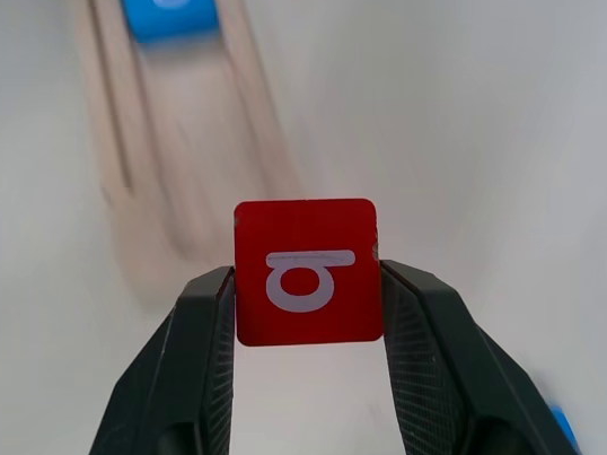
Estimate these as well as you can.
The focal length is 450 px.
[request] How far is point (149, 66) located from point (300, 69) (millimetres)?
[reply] Around 58 mm
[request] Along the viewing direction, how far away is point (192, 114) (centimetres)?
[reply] Around 16.7 cm
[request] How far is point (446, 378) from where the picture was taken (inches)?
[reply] Around 2.5 in
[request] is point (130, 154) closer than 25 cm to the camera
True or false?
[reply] True
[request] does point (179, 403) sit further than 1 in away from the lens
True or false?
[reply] True
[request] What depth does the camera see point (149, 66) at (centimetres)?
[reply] Around 16.8 cm
